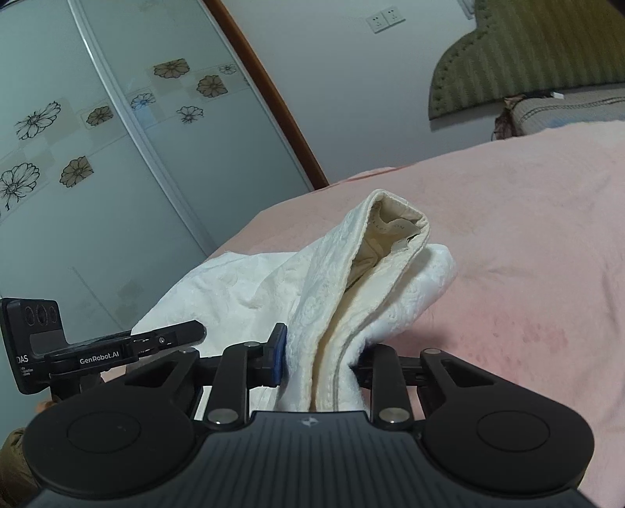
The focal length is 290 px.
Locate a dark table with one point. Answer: I don't see the dark table anywhere in the frame.
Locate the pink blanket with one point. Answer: (527, 235)
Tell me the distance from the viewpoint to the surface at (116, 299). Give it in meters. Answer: 0.857m
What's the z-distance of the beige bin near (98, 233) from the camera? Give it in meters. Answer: I don't see the beige bin anywhere in the frame.
